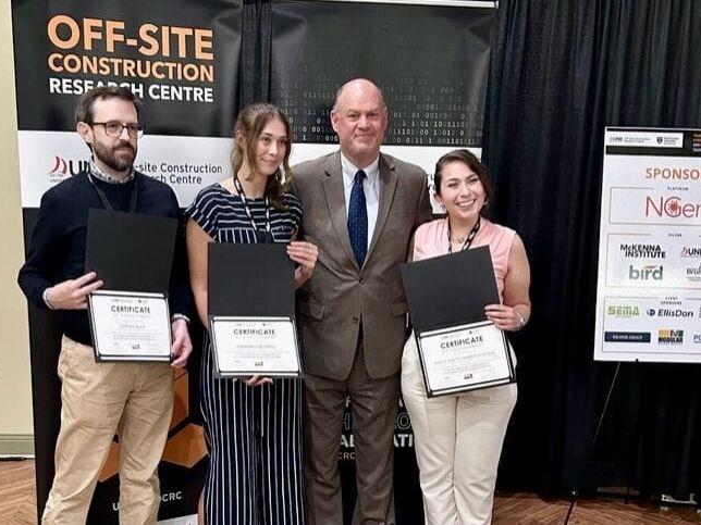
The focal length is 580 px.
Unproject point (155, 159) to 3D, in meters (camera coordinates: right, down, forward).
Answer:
(-0.76, -0.40, 2.29)

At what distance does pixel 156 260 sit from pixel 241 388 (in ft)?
1.64

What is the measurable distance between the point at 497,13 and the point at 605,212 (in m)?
1.03

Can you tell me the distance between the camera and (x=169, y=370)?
2.00 m

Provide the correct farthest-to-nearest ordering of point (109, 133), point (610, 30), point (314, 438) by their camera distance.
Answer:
point (610, 30)
point (314, 438)
point (109, 133)

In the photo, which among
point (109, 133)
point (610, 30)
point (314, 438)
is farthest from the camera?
point (610, 30)

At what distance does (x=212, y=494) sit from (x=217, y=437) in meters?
0.20

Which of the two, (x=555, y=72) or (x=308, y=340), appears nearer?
(x=308, y=340)

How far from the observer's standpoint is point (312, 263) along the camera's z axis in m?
1.90

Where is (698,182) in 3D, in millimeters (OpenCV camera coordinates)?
(1421, -329, 2385)

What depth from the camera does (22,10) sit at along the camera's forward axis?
2093 mm

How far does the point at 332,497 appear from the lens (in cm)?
219

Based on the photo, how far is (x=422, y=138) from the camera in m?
2.53

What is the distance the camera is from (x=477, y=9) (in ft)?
8.12

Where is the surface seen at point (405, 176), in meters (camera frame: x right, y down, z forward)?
(0.20, -0.31, 2.11)

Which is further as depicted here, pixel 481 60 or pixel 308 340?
pixel 481 60

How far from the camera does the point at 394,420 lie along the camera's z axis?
218cm

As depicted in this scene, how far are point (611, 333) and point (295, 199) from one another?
1.46 meters

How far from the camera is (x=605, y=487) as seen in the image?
296 cm

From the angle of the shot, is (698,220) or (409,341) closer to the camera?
(409,341)

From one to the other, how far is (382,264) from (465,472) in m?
0.75

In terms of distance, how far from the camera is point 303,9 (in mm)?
2426

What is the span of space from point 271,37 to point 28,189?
3.71ft
